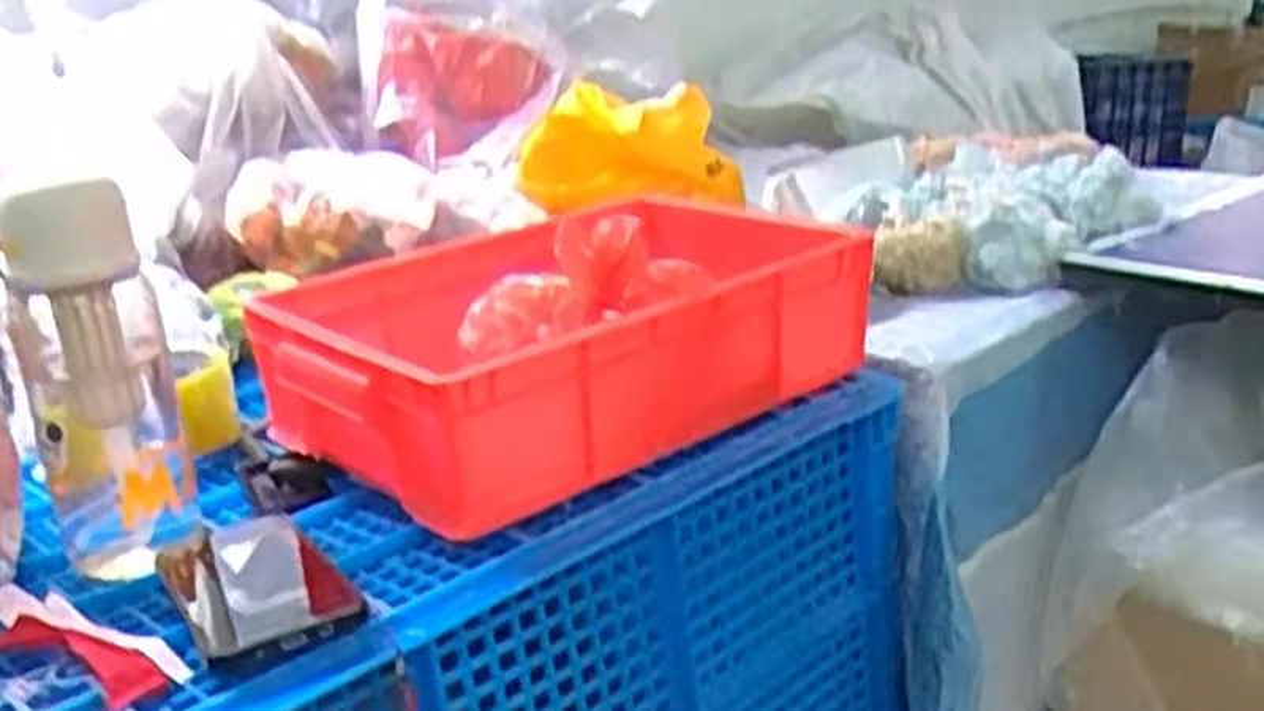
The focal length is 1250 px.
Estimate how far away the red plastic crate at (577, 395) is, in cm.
82.9
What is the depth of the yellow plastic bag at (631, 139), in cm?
122.9
